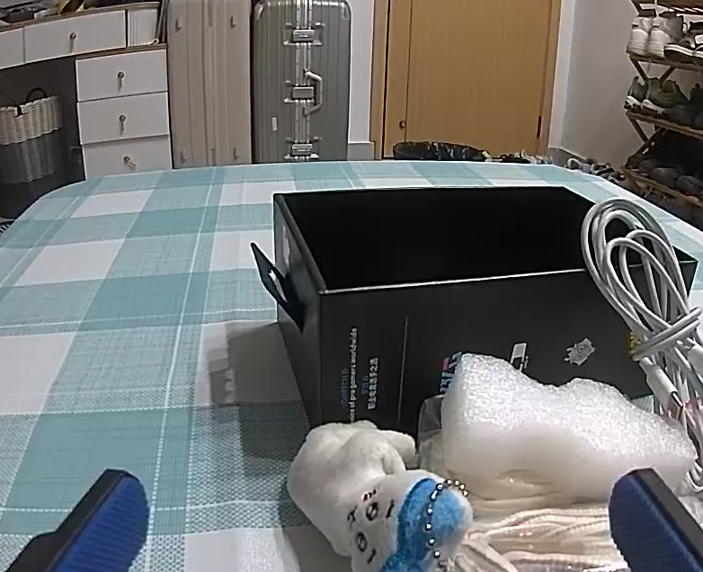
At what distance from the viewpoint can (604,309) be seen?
0.21 metres

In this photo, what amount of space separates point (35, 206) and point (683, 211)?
5.883 ft

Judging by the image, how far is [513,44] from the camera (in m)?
2.43

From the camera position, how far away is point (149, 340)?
0.937ft

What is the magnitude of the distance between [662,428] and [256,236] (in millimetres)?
332

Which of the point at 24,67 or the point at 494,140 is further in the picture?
the point at 494,140

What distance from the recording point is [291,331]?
0.25 meters

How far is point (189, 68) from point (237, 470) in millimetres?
1862

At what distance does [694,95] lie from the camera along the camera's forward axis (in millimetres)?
1497

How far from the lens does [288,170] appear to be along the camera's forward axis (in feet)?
2.04

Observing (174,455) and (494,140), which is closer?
(174,455)

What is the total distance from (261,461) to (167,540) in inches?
2.02

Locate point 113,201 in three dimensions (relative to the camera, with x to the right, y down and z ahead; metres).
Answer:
(-0.241, -0.087, 0.519)

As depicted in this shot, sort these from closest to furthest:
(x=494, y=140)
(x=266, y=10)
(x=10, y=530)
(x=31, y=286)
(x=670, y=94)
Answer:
(x=10, y=530), (x=31, y=286), (x=670, y=94), (x=266, y=10), (x=494, y=140)

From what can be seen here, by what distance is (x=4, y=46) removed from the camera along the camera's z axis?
156.9cm

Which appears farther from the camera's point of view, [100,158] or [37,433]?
[100,158]

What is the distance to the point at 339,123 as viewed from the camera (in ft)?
6.45

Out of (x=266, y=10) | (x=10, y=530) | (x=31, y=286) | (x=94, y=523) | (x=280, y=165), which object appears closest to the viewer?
(x=94, y=523)

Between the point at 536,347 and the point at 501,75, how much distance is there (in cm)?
259.2

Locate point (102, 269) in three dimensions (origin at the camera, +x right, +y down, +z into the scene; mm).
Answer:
(-180, -13, 370)

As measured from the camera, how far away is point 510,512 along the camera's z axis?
0.16 meters

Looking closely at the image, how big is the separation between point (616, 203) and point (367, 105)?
2381 millimetres

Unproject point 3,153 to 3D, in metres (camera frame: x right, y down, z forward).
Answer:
(-1.301, -0.506, 1.725)
